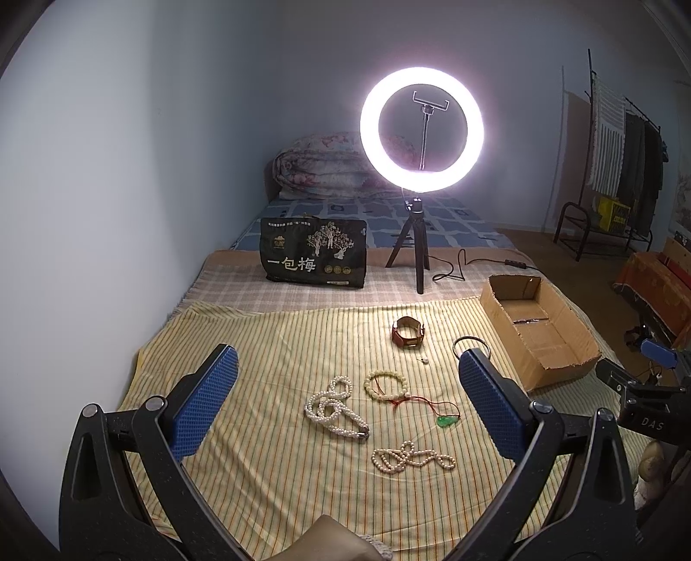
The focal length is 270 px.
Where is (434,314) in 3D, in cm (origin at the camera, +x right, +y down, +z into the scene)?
(17.4, 8.3, 50.0)

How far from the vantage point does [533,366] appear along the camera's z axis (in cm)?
30.9

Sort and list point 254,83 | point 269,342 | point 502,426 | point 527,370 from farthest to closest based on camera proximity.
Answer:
point 254,83, point 269,342, point 527,370, point 502,426

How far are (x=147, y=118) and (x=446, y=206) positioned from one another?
1278 mm

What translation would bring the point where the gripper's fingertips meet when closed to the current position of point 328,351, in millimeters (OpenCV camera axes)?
(-28, 96, 297)

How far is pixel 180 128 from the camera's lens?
471 millimetres

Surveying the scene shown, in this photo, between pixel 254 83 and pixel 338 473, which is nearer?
pixel 338 473

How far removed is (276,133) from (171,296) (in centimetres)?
117.9

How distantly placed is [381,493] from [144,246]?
21.86 inches

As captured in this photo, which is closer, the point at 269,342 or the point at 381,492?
the point at 381,492

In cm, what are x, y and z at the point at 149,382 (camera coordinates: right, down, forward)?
(-32.4, 18.3, 32.3)

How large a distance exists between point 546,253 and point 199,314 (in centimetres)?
207.6

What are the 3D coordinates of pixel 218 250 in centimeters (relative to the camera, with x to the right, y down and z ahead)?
(-36.5, -6.3, 70.1)

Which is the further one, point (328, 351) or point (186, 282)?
point (186, 282)

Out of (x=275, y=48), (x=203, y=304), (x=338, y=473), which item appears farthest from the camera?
(x=275, y=48)

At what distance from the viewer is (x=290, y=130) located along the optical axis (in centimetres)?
147.2

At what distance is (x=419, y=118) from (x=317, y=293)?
152.0 cm

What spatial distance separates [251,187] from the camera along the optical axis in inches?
40.57

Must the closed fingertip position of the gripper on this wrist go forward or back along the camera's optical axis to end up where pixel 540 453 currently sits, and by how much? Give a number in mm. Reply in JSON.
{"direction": "back", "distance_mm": 88}

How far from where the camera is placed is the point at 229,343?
0.422m

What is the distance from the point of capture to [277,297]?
0.552 m

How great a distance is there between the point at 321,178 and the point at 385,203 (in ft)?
1.078

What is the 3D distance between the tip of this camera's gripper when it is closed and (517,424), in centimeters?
9.0

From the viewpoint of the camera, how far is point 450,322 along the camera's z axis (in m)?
0.482

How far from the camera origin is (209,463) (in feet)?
0.781

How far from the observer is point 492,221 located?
190.5 cm

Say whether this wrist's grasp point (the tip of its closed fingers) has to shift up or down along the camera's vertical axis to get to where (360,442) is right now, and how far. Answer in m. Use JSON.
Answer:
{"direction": "down", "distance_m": 0.182}
